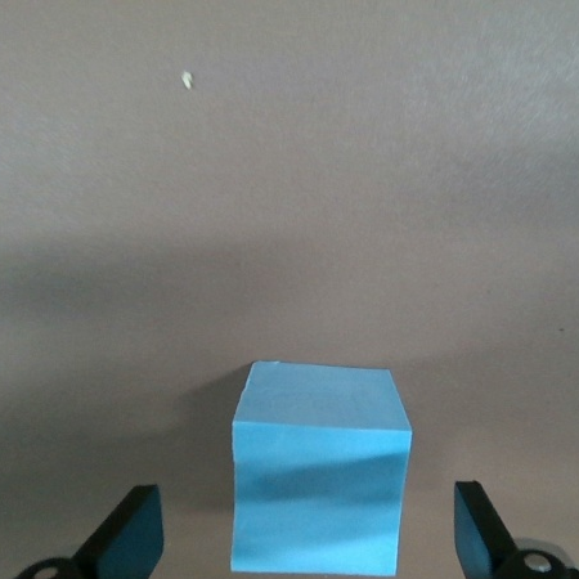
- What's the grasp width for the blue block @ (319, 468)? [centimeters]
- My estimate is 5.7 cm.
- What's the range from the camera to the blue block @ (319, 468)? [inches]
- 6.4 in, roughly.
